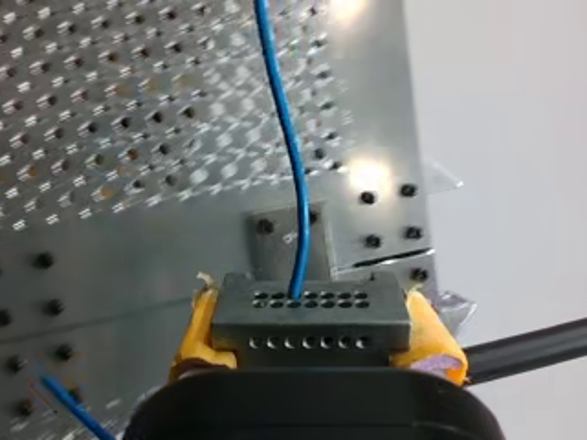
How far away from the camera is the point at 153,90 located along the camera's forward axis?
35.0 cm

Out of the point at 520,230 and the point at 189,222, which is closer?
the point at 189,222

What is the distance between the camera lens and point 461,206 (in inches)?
16.26

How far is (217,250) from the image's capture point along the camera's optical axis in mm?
363

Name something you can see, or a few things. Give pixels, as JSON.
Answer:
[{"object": "connector", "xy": [309, 307]}]

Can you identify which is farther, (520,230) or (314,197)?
(520,230)

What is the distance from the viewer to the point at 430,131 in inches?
15.69

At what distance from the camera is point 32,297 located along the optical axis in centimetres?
34.7

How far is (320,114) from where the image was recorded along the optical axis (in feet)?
1.205

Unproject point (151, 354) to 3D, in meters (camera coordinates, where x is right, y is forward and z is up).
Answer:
(-0.093, 0.362, -0.088)

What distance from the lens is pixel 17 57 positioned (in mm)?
337

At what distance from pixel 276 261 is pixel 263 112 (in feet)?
0.320

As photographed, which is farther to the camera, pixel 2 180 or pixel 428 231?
pixel 428 231

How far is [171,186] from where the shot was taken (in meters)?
0.356

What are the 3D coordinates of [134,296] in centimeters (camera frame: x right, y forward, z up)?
(-10.2, 35.7, -4.9)

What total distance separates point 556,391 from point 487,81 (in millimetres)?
253

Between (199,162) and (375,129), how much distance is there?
120 mm

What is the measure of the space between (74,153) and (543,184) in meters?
0.338
